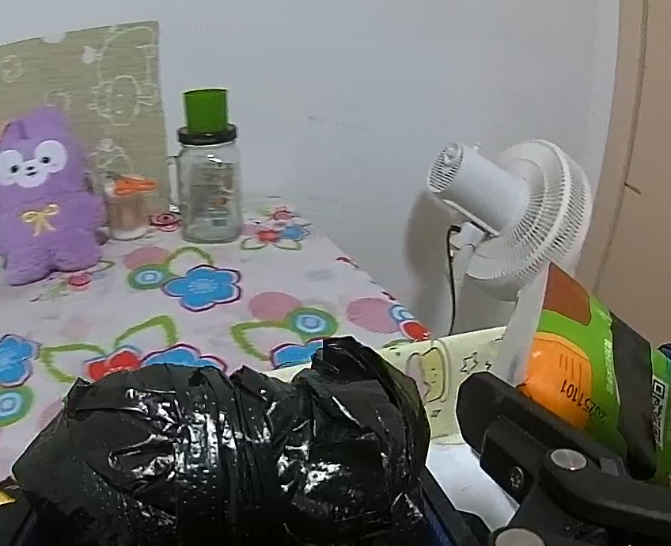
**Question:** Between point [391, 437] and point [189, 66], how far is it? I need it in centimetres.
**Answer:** Roughly 65.7 cm

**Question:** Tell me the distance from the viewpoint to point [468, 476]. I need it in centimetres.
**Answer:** Roughly 30.3 cm

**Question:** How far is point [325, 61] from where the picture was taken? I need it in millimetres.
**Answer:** Roughly 714 mm

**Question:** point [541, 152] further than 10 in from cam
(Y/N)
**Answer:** Y

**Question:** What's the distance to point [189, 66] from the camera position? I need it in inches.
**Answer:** Roughly 24.4 in

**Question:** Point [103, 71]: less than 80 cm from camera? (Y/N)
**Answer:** Y

